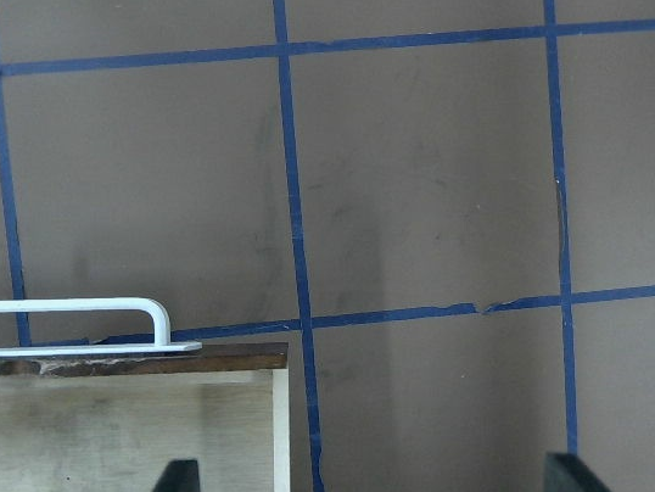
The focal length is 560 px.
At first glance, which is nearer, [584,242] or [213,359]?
[213,359]

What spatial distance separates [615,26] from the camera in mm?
503

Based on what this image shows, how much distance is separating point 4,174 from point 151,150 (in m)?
0.126

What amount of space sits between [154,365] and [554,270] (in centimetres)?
36.5

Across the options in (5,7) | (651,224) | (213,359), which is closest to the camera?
(213,359)

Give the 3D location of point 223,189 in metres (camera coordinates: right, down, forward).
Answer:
(-0.091, -0.049, 0.492)

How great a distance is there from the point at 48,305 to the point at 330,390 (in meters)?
0.256

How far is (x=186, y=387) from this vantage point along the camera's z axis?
0.378 m

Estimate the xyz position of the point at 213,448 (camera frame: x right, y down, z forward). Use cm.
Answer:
(-7.7, 13.7, 37.8)

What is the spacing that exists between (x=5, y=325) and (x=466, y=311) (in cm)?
40.7

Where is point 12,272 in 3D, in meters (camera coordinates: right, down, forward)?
(-0.272, 0.023, 0.486)

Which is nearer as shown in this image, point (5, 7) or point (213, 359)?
point (213, 359)

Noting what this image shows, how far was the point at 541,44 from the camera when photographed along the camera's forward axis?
500 millimetres

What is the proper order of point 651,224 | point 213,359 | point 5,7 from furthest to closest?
point 651,224 → point 5,7 → point 213,359

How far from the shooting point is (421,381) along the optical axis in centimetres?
51.0

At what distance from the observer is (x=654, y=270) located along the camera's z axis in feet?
1.696

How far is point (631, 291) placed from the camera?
0.517 m

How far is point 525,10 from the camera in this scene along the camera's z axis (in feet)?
1.634

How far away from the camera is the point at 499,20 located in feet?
1.631

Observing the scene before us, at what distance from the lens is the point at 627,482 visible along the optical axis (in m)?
0.526

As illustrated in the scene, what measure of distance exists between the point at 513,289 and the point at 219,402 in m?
0.283

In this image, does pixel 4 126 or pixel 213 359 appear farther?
pixel 4 126

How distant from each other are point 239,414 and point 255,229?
0.172 meters
